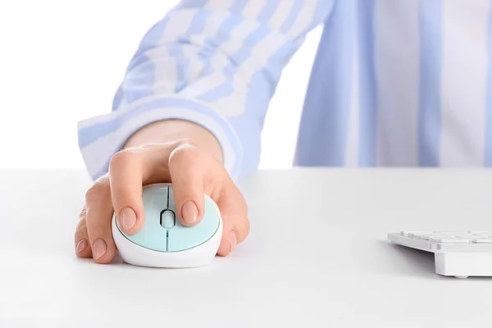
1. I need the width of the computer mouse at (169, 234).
0.062 m
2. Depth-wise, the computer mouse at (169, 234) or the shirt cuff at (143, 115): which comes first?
the computer mouse
